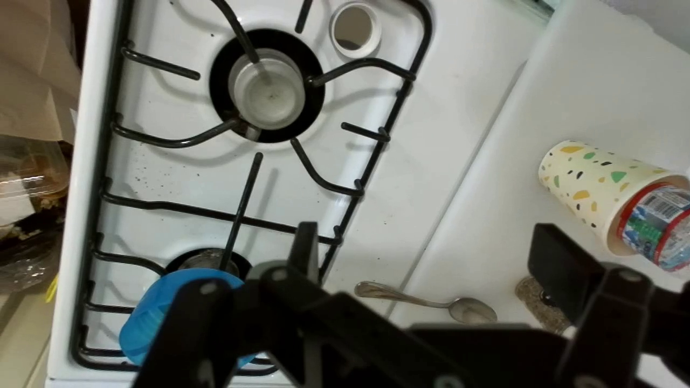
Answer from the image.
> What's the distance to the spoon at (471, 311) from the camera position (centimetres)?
50.8 centimetres
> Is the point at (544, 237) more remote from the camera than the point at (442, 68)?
no
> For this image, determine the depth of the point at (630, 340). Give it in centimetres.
8.2 centimetres
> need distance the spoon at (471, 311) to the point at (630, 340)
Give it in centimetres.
45.3 centimetres
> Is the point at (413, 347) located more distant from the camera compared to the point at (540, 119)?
no
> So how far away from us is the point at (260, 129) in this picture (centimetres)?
37.1 centimetres
